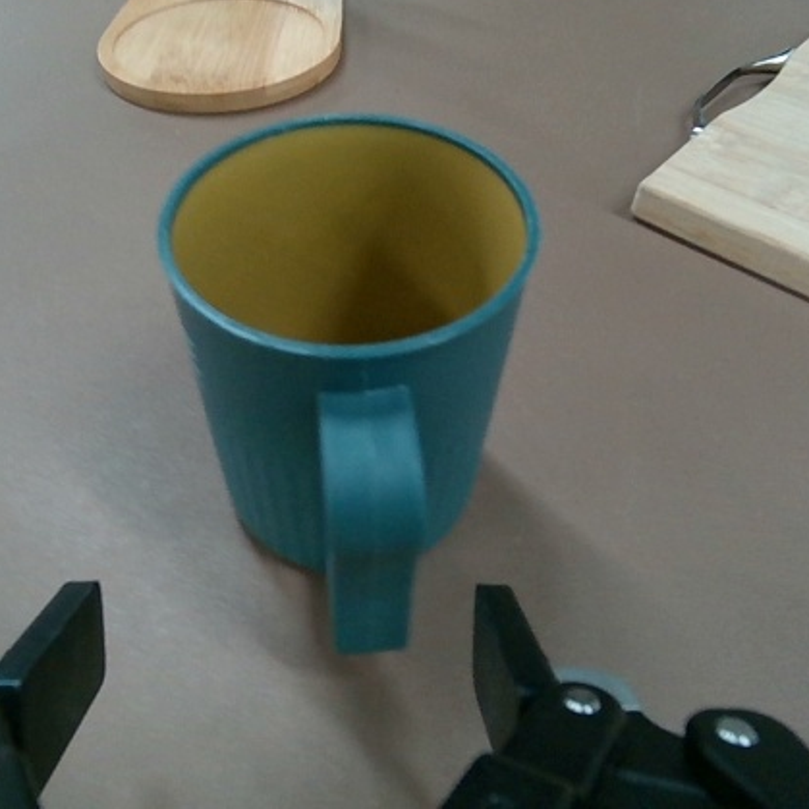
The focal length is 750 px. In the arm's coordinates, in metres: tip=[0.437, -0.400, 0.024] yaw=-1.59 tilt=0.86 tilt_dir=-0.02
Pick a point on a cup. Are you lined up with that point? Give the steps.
Cup: at (348, 365)
Where the gripper would land if lowered straight down: (295, 691)
Offset right in the picture ≈ 0.015 m
Offset up in the picture ≈ 0.024 m
Picture right, in the arm's axes = (cos(yaw), sin(yaw)) = (cos(-1.59), sin(-1.59)) = (-0.019, -1.000)
Picture up, in the arm's axes = (-sin(yaw), cos(yaw)) = (1.000, -0.019)
Move = offset right × picture right + offset up × picture up = 0.015 × (-0.019, -1.000) + 0.024 × (1.000, -0.019) = (0.024, -0.015) m
New position = tip + move = (0.437, -0.400) + (0.024, -0.015) = (0.461, -0.415) m
Length of the move = √(0.024² + (-0.015)²) = 0.028 m
Lined up (within 0.02 m)? 0.028 ≥ 0.02, so no
